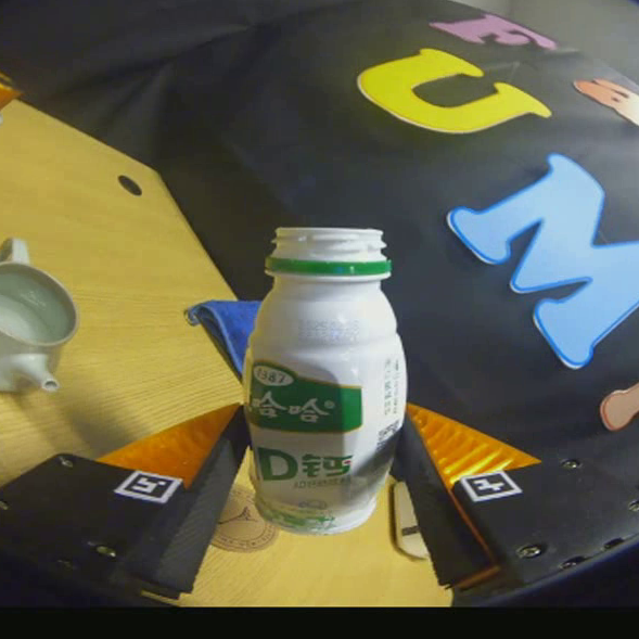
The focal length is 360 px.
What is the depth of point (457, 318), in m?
0.477
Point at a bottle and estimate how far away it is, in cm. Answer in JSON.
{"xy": [322, 360], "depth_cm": 10.6}
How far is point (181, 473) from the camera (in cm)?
9.0
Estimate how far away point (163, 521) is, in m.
0.062
